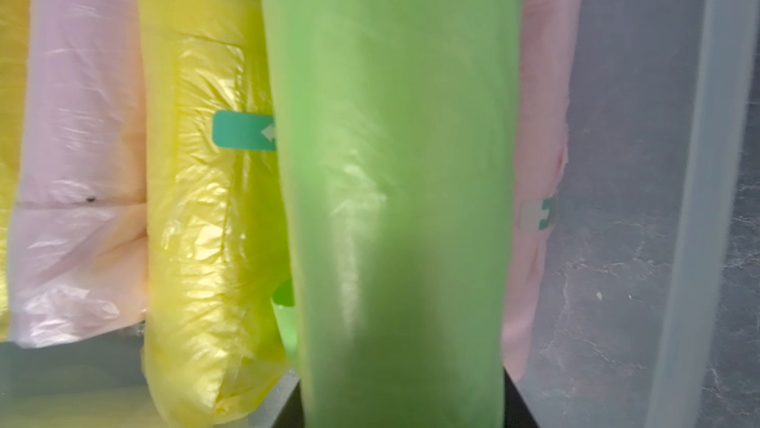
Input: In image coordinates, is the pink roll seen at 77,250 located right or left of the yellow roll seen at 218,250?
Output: left
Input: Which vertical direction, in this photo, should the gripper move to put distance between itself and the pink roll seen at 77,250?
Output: down
